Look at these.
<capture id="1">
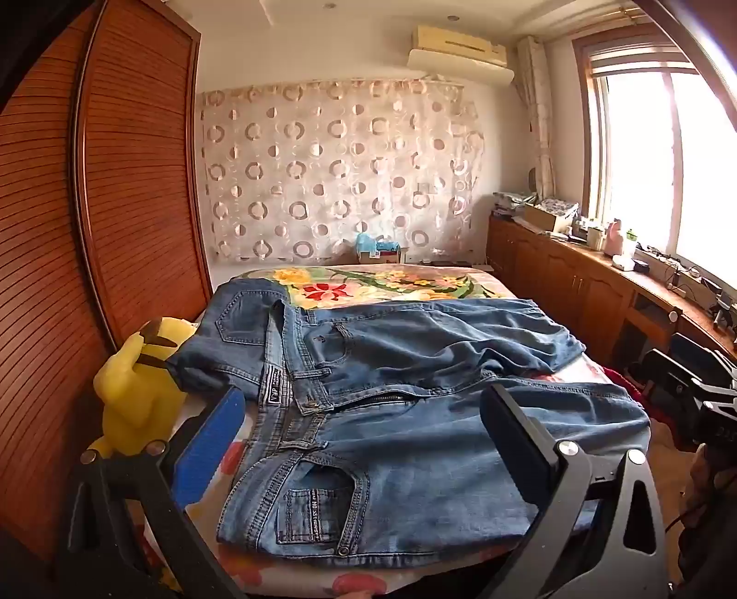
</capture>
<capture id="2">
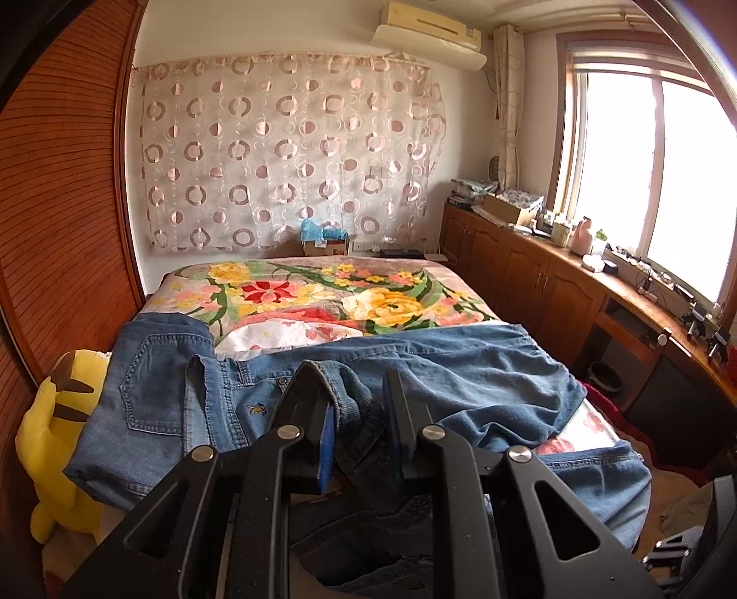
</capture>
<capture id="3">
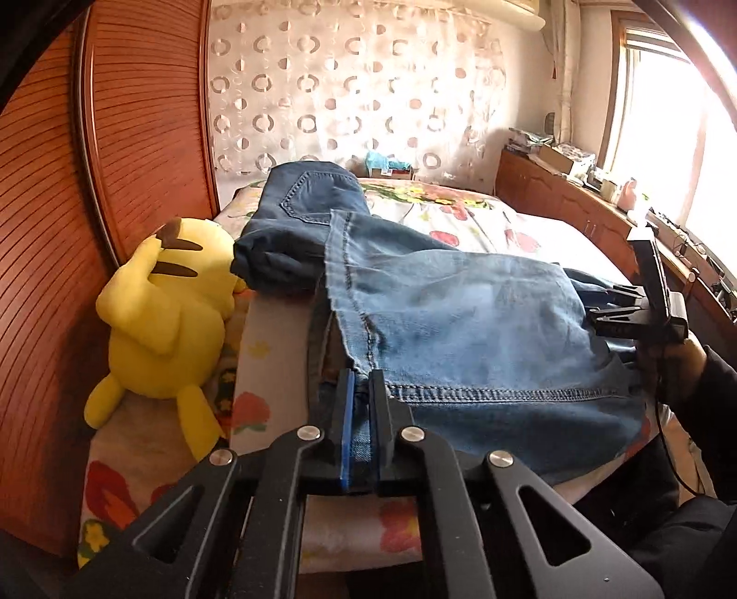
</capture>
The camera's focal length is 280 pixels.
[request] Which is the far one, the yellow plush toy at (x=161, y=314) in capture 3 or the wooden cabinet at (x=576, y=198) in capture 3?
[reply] wooden cabinet
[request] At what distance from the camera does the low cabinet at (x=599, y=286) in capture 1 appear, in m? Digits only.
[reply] 1.08
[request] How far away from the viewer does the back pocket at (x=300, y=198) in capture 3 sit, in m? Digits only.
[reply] 0.36
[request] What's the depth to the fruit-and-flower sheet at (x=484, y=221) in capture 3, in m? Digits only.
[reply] 0.45
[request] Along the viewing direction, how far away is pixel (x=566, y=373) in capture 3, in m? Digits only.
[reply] 0.19
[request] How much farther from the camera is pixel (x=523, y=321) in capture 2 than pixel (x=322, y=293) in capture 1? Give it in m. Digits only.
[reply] 0.20
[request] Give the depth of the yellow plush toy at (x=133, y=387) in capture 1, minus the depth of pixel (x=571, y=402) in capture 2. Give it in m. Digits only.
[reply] 0.07
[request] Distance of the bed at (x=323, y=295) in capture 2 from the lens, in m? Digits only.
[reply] 1.10
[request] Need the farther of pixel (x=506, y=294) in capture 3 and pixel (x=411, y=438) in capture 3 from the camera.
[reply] pixel (x=506, y=294) in capture 3
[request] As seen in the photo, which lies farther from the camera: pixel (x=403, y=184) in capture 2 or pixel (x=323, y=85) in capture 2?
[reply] pixel (x=403, y=184) in capture 2
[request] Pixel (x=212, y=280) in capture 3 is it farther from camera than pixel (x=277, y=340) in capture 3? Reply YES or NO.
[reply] YES.
